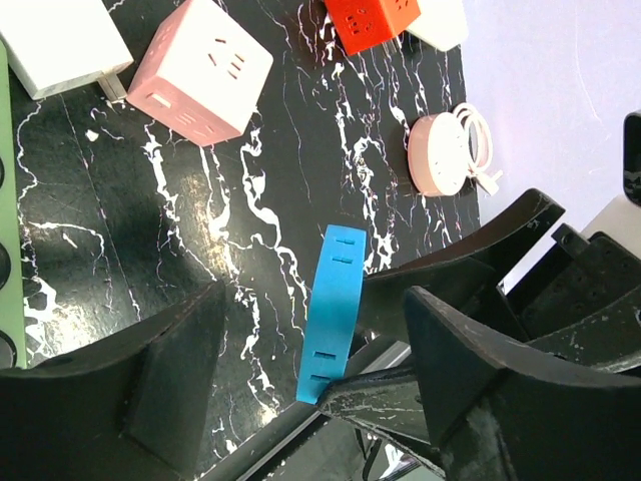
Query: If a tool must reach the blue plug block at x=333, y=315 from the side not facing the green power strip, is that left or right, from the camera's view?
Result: right
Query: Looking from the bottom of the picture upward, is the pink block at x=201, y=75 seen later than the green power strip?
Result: yes
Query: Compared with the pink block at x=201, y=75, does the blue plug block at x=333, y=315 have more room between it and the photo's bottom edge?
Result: no
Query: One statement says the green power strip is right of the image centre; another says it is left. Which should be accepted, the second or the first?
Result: the second
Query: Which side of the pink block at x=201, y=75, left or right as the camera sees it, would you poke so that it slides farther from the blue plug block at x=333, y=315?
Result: right
